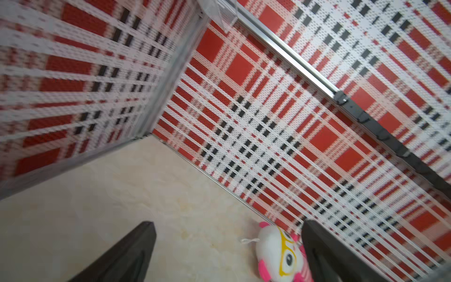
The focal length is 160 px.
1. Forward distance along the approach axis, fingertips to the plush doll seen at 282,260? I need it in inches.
5.7 in
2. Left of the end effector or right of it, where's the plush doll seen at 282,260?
right
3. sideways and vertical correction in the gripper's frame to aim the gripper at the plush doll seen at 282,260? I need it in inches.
right by 5.0 in, down by 12.2 in
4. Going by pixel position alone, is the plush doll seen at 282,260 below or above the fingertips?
below
